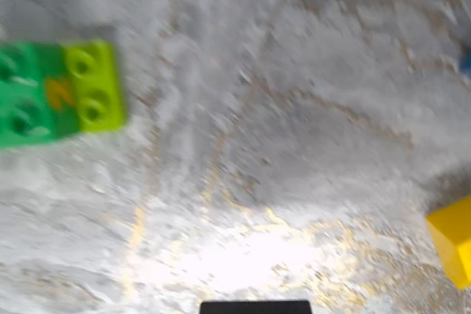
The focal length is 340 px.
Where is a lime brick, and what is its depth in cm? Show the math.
Location: (89, 57)
Opposite edges: (74, 90), (119, 80)
Size in the image = √((119 − 74)² + (90 − 80)²) = 46 px
Real size ≈ 1.8 cm
Depth = focal length × real size / size in the image = 340 × 1.8 / 46 = 13.3 cm
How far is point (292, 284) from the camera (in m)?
0.168
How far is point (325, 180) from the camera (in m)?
0.153
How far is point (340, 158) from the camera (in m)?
0.150
